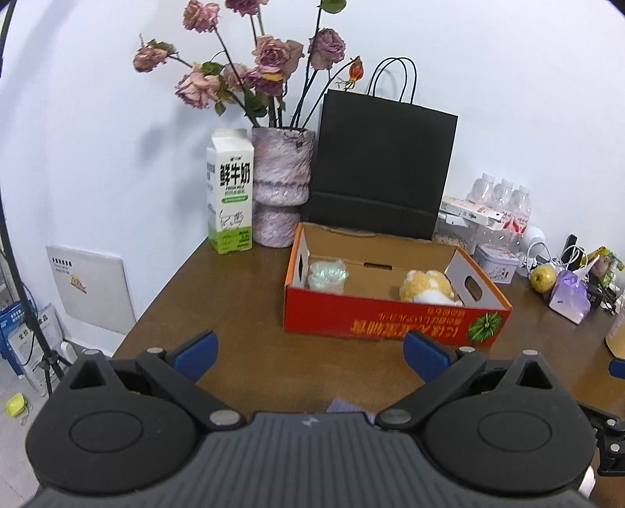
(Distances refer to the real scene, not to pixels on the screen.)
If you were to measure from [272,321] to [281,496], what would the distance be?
14.07 inches

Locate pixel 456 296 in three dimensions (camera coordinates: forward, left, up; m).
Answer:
(0.494, -0.272, -0.066)

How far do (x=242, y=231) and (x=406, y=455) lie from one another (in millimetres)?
531

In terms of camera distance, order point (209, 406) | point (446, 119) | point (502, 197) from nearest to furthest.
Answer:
1. point (209, 406)
2. point (446, 119)
3. point (502, 197)

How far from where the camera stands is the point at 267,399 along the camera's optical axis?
0.896 feet

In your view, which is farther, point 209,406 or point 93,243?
point 93,243

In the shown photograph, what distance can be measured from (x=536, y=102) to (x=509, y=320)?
554mm

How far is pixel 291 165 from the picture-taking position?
508mm

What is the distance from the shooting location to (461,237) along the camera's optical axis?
57.0 cm

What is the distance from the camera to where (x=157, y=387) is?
0.072m

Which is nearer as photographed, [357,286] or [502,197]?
[357,286]

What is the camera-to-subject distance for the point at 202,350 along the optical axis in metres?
0.119

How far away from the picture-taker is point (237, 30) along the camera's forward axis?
0.484m

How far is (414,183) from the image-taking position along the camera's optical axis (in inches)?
20.08

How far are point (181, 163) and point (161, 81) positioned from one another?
220mm

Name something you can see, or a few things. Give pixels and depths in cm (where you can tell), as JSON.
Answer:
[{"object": "black paper bag", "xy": [381, 172], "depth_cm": 51.2}, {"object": "milk carton", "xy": [231, 191], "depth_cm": 49.6}, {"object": "crumpled clear plastic bag", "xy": [327, 276]}, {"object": "red cardboard box", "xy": [391, 318], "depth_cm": 34.9}, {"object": "yellow-and-white plush toy", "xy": [427, 287], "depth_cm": 40.5}]

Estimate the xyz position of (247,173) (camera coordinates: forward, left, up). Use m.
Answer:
(0.501, 0.113, 0.157)

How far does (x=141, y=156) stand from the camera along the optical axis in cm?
62.3
